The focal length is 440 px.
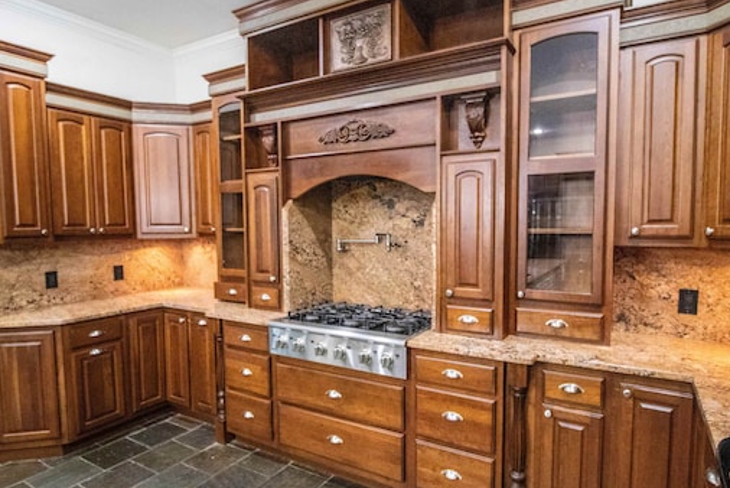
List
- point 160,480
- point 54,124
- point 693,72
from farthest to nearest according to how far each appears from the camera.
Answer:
point 54,124 → point 160,480 → point 693,72

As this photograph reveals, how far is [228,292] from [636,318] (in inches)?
110

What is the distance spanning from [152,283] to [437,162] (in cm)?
305

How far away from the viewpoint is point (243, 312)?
10.2 ft

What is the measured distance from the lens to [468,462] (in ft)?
7.21

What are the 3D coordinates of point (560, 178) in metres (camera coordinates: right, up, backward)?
(1.00, 0.34, -2.26)

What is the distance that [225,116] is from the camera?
344 centimetres

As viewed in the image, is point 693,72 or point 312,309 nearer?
point 693,72

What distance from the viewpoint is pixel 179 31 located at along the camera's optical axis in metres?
3.84

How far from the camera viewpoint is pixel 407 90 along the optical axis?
254 centimetres

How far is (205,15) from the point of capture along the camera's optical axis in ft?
11.6

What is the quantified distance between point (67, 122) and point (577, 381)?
3.79 meters

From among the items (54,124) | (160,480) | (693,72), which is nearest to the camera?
(693,72)

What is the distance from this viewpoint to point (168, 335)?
3.56 meters

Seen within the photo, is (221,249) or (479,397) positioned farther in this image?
(221,249)

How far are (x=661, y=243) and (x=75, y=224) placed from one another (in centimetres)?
383

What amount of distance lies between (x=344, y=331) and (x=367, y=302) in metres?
0.72

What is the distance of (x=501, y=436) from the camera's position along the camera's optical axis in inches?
83.8

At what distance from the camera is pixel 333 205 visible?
3397 mm

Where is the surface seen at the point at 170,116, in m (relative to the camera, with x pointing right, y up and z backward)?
(-1.66, 1.09, -3.80)

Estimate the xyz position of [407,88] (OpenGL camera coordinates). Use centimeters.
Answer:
(24, 89, -254)

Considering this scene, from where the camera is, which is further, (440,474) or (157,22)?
(157,22)

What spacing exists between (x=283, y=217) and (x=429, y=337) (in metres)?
1.33
